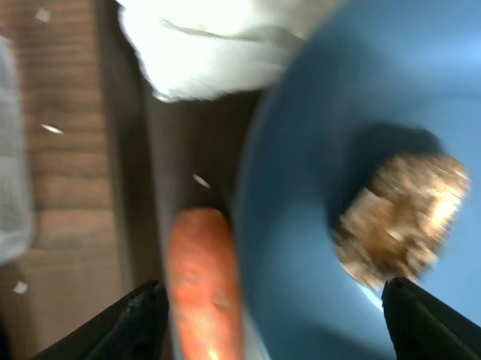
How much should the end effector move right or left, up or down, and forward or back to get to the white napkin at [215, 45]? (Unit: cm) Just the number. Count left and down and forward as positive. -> 2.7, -6.2, 8.8
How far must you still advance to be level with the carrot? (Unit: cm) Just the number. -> 2.7
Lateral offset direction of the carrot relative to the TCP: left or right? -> left
